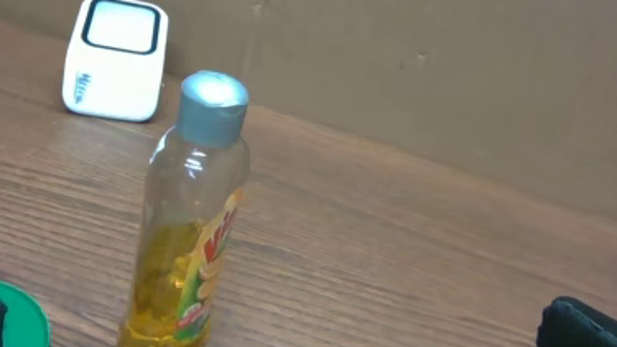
<question>Applying a synthetic depth-of-field filter focused right near the lens, which would lose more detail, the green-lidded jar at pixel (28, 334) or the white barcode scanner?</question>
<answer>The white barcode scanner</answer>
<question>Would lifting the green-lidded jar straight up in the picture leave it on the right side of the image?</question>
<answer>No</answer>
<question>Would the white barcode scanner need a longer hook than the green-lidded jar to pull it in to the camera?</question>
<answer>Yes</answer>
<question>Which direction word would mislead someone about where the silver cap at pixel (214, 96) is relative to the white barcode scanner, left or right?</question>
<answer>Left</answer>
<question>In the camera image, the white barcode scanner is present on which side of the silver cap at pixel (214, 96): left or right?</question>
<answer>Left</answer>
<question>If a camera's view just spans the white barcode scanner, would the silver cap at pixel (214, 96) at that same distance fit inside it too?</question>
<answer>Yes</answer>
